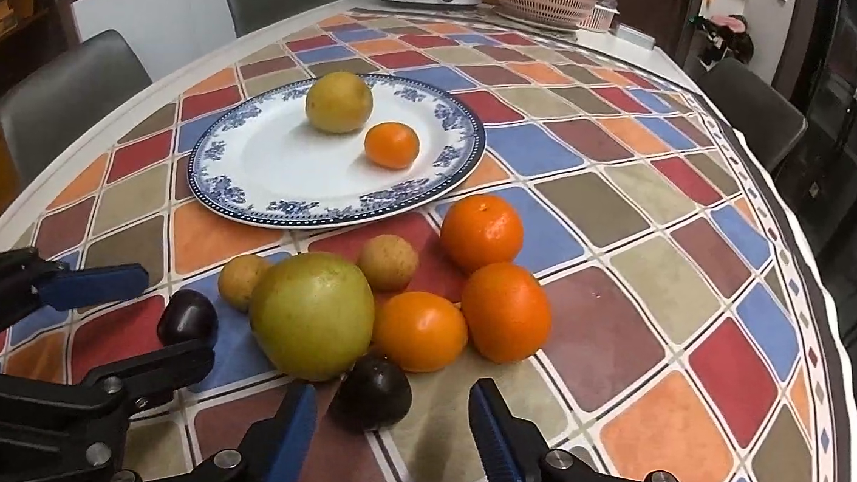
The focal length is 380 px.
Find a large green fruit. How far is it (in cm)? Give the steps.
Position in the image: (311, 309)
Endpoints: (284, 259), (343, 371)
Size in pixels = √((343 − 284)² + (371 − 259)²) = 127 px
Real size ≈ 4.5 cm
Distance = focal length × real size / size in pixels = 380 × 4.5 / 127 = 13.5 cm
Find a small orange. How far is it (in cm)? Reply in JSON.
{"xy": [503, 303], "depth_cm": 13.5}
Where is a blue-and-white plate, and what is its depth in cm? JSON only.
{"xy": [260, 166], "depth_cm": 24.3}
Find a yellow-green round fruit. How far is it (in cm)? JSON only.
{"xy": [338, 100], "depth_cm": 23.9}
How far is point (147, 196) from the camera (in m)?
0.237
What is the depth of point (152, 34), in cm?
71.6
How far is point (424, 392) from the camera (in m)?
0.150
